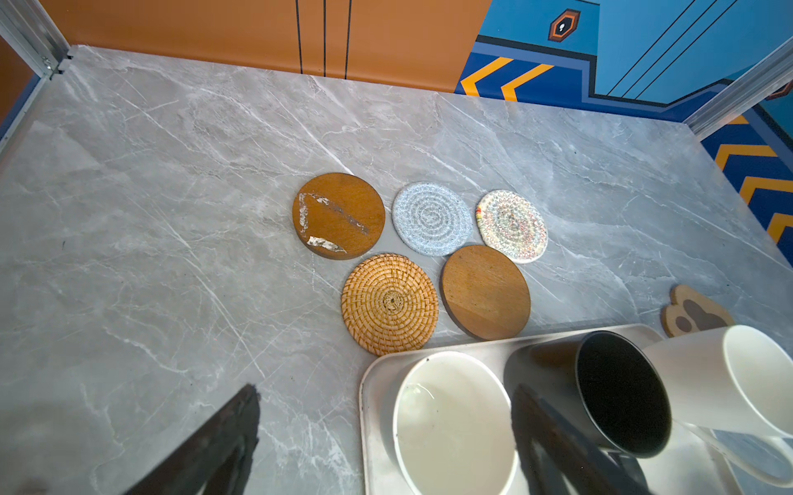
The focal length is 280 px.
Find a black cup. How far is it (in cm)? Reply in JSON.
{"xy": [593, 375], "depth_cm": 27.2}
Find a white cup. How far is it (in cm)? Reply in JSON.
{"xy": [711, 359], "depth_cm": 24.3}
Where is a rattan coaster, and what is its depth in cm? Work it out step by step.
Position in the image: (389, 296)
Edges: (342, 311), (437, 295)
Size in pixels = sqrt((437 - 342)^2 + (311 - 295)^2) = 96 px
Actual size: about 10.7 cm
Depth = focal length * actual size / size in pixels = 280 * 10.7 / 96 = 31.2 cm
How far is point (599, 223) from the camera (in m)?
0.422
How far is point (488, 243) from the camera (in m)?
0.362
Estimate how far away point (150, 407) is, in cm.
23.1
